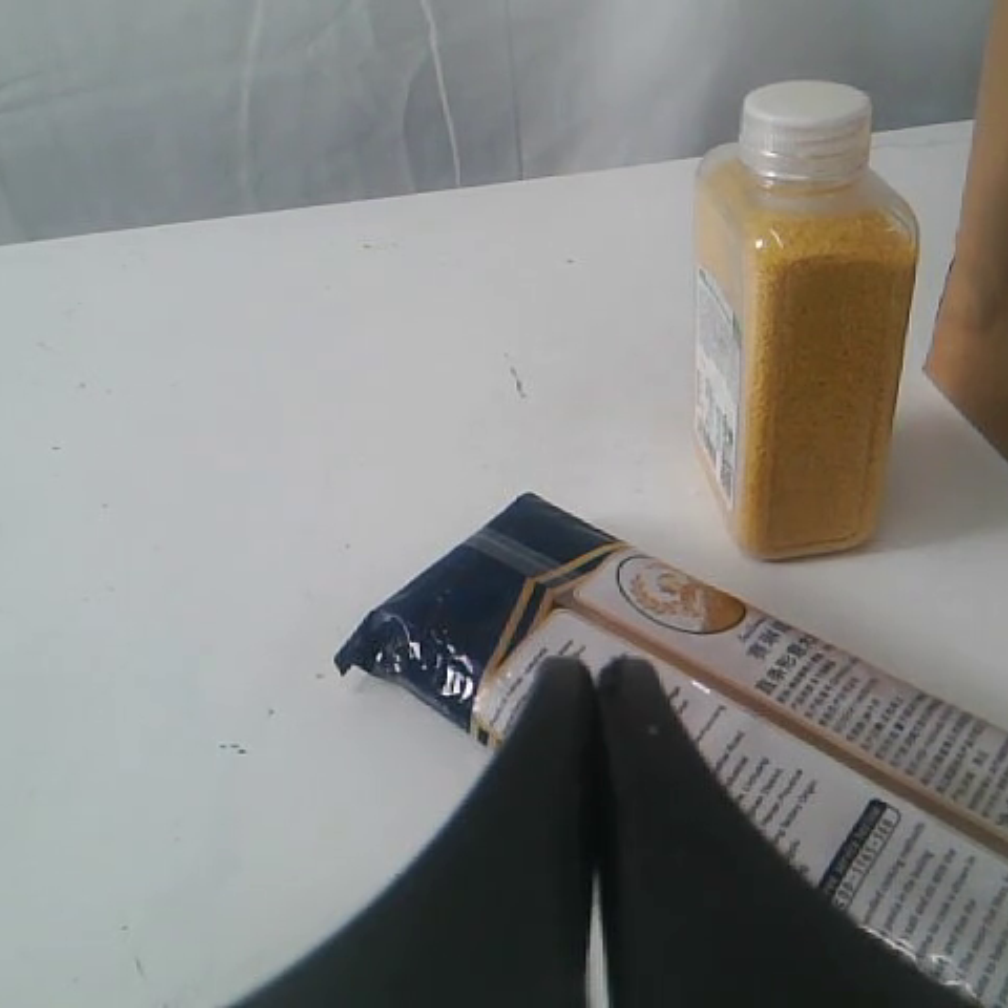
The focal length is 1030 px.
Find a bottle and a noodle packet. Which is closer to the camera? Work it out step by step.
Bottle: pixel (803, 318), depth ≈ 31.0 cm
Noodle packet: pixel (859, 778), depth ≈ 26.7 cm
Compare the depths: 26.7 < 31.0
Answer: noodle packet
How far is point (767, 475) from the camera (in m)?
0.35
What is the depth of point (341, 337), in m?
0.54
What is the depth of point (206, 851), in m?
0.30
